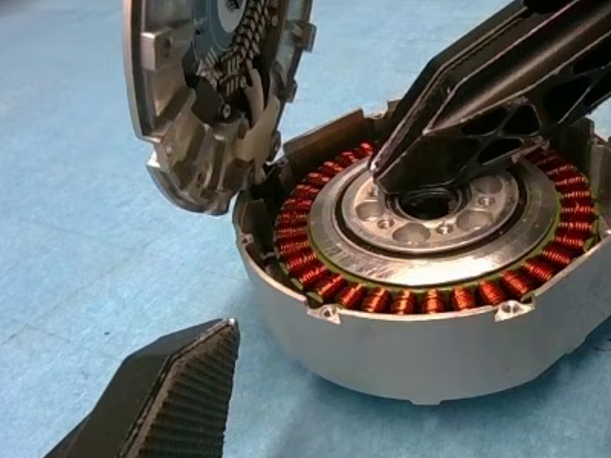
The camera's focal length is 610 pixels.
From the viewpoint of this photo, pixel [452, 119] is 5.0in away.
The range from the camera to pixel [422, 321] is 4.0in.
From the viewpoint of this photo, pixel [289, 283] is 5.1in away.
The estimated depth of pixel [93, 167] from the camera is 9.4in.
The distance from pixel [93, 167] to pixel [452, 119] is 6.1in.
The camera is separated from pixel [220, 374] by 3.8in.
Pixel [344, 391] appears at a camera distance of 5.3in.
